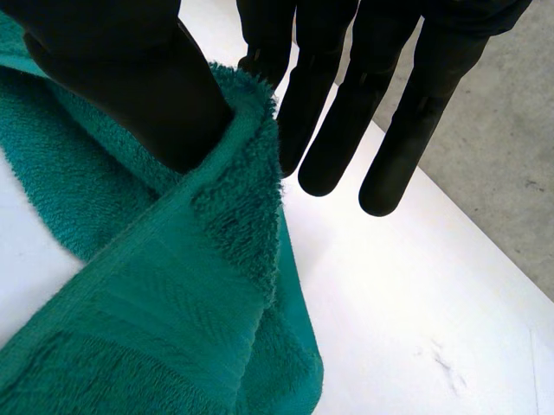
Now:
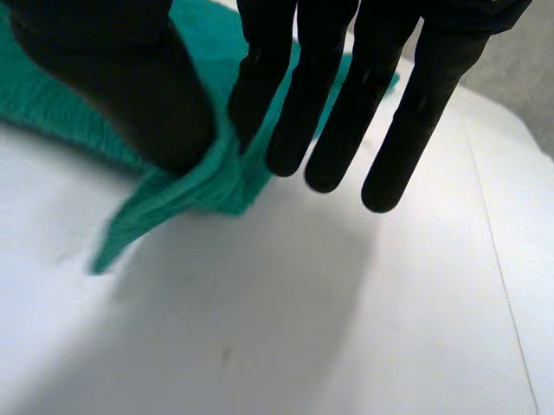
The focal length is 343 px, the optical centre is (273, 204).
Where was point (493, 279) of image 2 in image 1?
out of view
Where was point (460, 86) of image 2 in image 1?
[529, 279]
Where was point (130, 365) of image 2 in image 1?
out of view
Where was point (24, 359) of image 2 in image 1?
out of view
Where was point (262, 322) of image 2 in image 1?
out of view
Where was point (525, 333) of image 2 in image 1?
out of view
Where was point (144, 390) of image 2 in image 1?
out of view
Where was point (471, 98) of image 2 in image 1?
[539, 302]
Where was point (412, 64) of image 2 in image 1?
[491, 243]
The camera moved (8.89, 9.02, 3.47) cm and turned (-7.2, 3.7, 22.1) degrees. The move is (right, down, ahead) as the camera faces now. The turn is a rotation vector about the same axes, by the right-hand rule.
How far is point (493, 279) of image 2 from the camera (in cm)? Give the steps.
In image 1: out of view, so can't triangulate
Depth by eye ≈ 20.6 cm
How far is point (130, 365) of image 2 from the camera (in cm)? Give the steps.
In image 1: out of view, so can't triangulate
Depth by eye ≈ 11.3 cm
